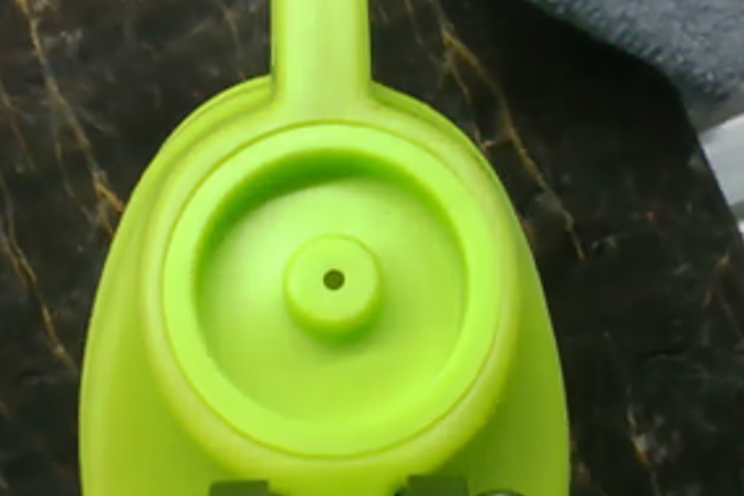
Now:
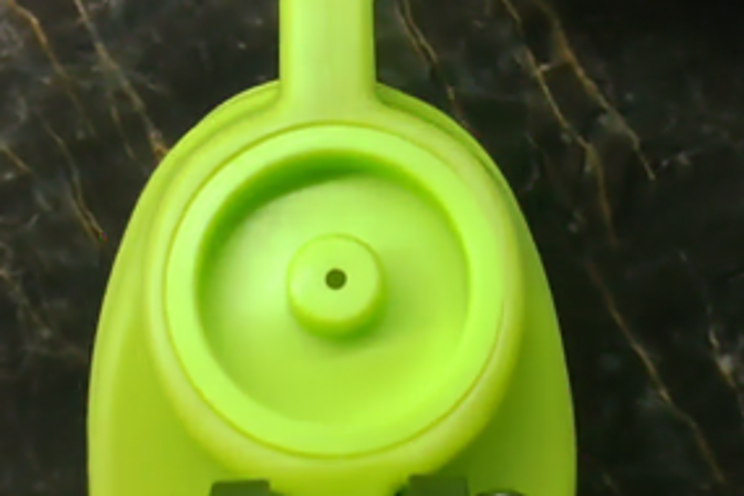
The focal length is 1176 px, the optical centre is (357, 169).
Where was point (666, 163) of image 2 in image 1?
[596, 244]
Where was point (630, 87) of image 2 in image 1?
[569, 170]
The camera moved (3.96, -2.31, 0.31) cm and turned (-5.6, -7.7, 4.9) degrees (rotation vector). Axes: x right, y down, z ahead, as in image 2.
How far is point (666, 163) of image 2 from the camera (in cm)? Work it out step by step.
Match in image 1: (596, 244)
Lens distortion: small
With the camera's turn undone = (596, 244) rotated by (5.6, 7.7, -4.9) degrees = (767, 101)
Disparity in x = 767 - 666 = 101 px
Pixels from centre = 767 - 357 = 410 px
Depth = (focal length * move right - pixels from centre * move ahead) / disparity = (1176 * 3.96 - 410 * 0.31) / 101 = (4656.96 - 127.1) / 101 = 4529.86 / 101 = 44.9 cm
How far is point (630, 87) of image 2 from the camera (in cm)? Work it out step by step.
Match in image 1: (569, 170)
Lens distortion: small
With the camera's turn undone = (569, 170) rotated by (5.6, 7.7, -4.9) degrees = (733, 27)
Disparity in x = 733 - 630 = 103 px
Pixels from centre = 733 - 357 = 376 px
Depth = (focal length * move right - pixels from centre * move ahead) / disparity = (1176 * 3.96 - 376 * 0.31) / 103 = (4656.96 - 116.56) / 103 = 4540.4 / 103 = 44.1 cm
